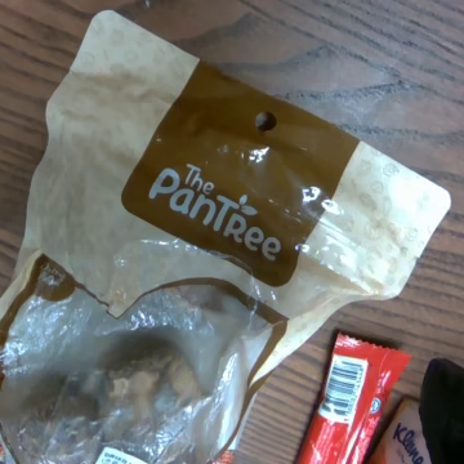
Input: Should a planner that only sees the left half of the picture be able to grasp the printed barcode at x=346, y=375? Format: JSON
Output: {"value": "no"}
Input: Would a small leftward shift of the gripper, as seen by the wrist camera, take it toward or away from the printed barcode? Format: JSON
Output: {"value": "away from"}
